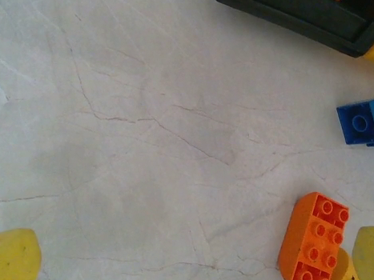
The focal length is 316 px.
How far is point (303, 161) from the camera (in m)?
0.237
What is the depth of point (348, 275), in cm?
21.8
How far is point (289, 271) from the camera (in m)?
0.205
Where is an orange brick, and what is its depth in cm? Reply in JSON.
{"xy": [314, 240], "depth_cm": 21.0}
